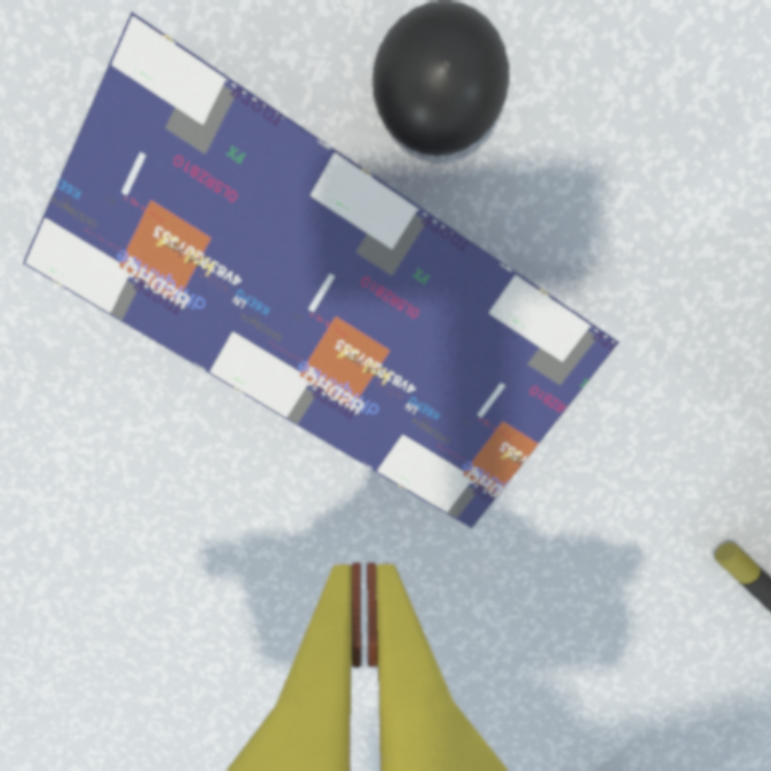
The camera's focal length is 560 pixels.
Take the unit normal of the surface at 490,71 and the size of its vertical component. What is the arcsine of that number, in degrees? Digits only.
50
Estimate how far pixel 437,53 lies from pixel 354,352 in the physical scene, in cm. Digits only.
7.2
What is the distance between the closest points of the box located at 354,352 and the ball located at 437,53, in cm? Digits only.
1.1
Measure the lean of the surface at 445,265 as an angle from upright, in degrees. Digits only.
90
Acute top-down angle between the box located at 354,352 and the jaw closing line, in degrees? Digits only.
32
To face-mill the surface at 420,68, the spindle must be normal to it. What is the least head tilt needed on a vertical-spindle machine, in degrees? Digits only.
20
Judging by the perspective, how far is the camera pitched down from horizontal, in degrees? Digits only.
73
